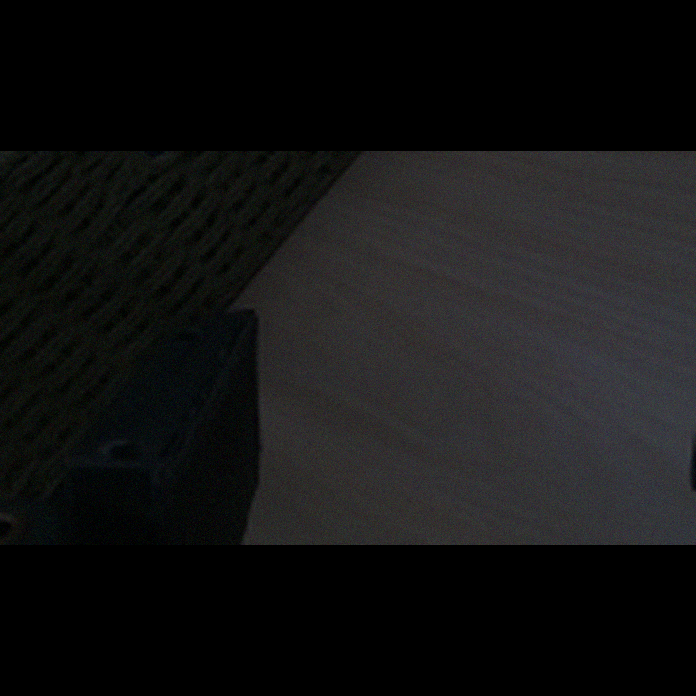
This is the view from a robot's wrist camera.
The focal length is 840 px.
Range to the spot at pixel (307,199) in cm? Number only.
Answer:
40.9
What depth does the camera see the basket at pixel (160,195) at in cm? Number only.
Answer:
36.3
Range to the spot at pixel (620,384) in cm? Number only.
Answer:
26.5
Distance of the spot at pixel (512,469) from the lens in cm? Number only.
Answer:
27.0
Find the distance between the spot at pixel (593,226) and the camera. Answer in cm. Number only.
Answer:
31.0
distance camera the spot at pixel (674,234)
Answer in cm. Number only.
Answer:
28.7
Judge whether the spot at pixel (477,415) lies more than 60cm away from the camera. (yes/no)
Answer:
No
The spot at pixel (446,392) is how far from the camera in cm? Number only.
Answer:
30.2
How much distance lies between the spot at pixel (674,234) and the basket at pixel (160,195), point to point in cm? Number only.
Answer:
21.1
